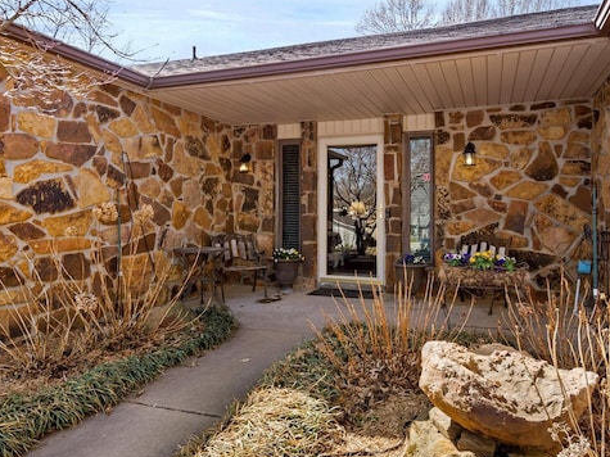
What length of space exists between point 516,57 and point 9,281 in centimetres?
470

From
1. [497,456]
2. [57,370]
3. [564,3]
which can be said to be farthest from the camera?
[564,3]

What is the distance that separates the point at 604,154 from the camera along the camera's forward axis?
14.4ft

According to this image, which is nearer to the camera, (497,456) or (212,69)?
(497,456)

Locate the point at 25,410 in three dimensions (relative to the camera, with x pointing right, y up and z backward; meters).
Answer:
(-1.61, -1.04, -2.63)

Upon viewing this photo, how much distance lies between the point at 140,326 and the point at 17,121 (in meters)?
2.01

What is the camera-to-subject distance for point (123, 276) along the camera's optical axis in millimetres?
4433

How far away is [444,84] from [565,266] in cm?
264

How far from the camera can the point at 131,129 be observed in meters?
4.91

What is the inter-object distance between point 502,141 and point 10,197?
5.24 m

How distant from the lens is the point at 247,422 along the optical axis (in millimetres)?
2421

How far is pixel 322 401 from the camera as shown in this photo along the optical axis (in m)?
2.59

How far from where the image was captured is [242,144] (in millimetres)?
6779

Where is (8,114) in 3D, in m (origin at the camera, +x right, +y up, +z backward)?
(-2.44, 0.94, -3.69)

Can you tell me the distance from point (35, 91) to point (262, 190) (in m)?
3.33

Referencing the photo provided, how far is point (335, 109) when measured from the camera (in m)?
5.61

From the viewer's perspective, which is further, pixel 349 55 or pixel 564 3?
pixel 564 3

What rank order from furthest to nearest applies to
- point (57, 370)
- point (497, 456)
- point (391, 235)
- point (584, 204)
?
point (391, 235) > point (584, 204) > point (57, 370) > point (497, 456)

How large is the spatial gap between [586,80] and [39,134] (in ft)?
17.3

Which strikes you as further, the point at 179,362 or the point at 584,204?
the point at 584,204

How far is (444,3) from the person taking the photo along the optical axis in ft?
34.3

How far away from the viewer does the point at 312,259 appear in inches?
255

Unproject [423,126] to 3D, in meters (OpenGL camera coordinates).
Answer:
(1.58, 1.36, -5.72)
